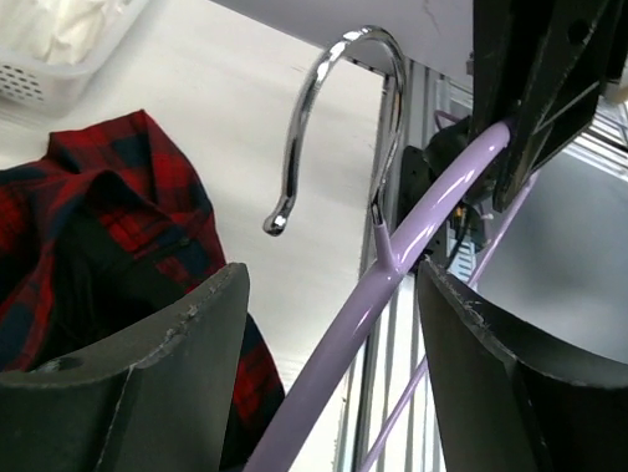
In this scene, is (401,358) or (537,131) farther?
(401,358)

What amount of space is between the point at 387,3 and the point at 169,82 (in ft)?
1.211

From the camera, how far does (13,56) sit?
1.391 ft

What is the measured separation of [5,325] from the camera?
0.910ft

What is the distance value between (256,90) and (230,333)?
570 millimetres

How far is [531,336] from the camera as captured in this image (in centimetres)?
8.9

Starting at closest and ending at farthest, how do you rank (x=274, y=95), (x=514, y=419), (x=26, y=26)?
(x=514, y=419) → (x=26, y=26) → (x=274, y=95)

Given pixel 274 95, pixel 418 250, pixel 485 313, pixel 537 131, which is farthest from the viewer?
pixel 274 95

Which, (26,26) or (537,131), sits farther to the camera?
(26,26)

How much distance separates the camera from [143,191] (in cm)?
49.3

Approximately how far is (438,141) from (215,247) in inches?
11.02

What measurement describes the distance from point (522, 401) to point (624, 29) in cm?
21.4

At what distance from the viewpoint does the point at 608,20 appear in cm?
20.1

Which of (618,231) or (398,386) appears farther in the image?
(618,231)

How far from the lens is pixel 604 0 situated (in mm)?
185

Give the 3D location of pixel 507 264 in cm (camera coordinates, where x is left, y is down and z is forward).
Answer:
(-26.6, 3.9, 66.0)

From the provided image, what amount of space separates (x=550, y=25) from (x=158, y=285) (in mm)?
326

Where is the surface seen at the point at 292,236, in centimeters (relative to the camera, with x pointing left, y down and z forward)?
(2.5, -0.1, 55.8)

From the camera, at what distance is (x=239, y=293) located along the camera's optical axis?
142mm

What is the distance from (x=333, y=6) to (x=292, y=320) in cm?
52.1

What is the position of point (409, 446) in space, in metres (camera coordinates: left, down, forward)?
(-0.094, 0.207, 0.484)

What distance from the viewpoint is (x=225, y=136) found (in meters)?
0.595

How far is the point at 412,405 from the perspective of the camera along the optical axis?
1.664ft
